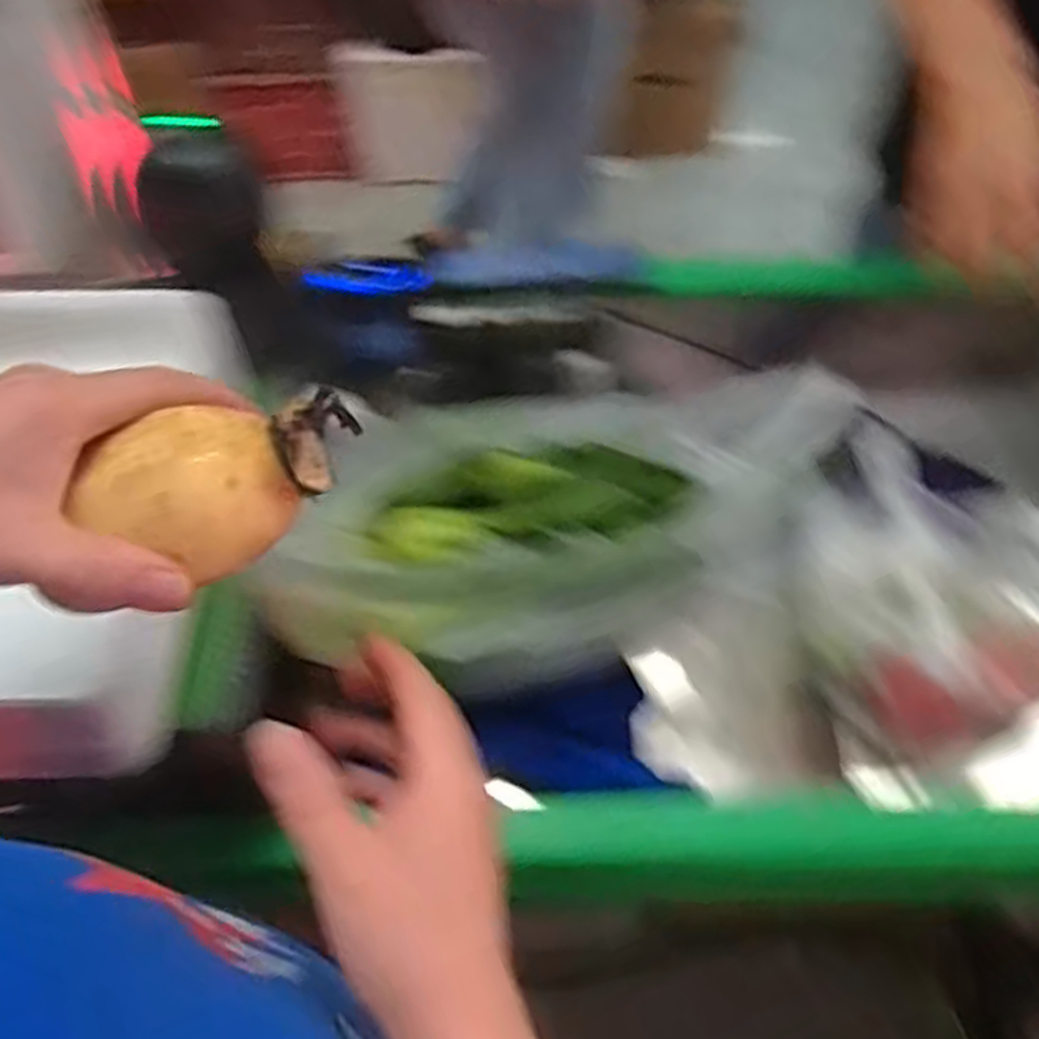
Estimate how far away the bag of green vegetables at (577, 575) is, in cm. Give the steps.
Edges: (244, 575), (784, 514)
Real span ≈ 31.7 cm
Span in pixels = √((784 − 244)² + (575 − 514)²) = 543 px
Focal length ≈ 920 px
Depth = focal length × real span ÷ span in pixels = 920 × 31.7 ÷ 543 = 53.7 cm
